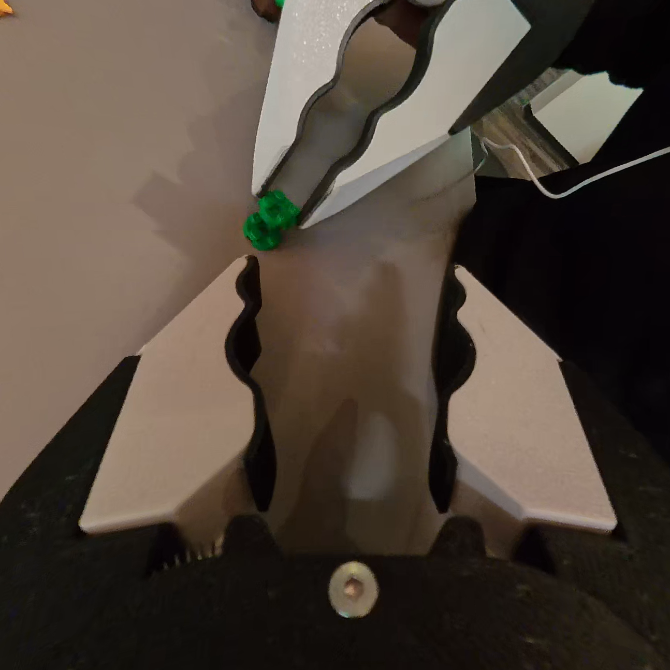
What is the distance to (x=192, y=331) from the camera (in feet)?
0.333

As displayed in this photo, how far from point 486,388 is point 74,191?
0.139 meters

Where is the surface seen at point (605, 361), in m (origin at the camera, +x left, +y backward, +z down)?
(-0.122, -0.180, 0.011)

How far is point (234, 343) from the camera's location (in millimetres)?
98

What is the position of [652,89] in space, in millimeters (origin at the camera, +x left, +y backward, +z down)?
(-170, -202, -131)

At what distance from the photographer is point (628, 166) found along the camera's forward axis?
20.5cm

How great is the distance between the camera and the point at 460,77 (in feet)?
0.426

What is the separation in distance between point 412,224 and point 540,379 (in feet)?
0.587

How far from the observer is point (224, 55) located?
19.8 cm

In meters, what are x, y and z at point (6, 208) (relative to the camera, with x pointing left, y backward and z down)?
(0.094, -0.125, -0.037)

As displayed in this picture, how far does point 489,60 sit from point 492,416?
0.119m

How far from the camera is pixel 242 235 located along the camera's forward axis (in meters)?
0.170

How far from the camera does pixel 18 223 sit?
0.125 m

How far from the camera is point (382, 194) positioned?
0.781ft

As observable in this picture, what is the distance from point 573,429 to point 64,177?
15.9cm

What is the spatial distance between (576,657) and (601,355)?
169 mm

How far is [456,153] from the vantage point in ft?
1.041

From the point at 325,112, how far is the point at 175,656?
245mm
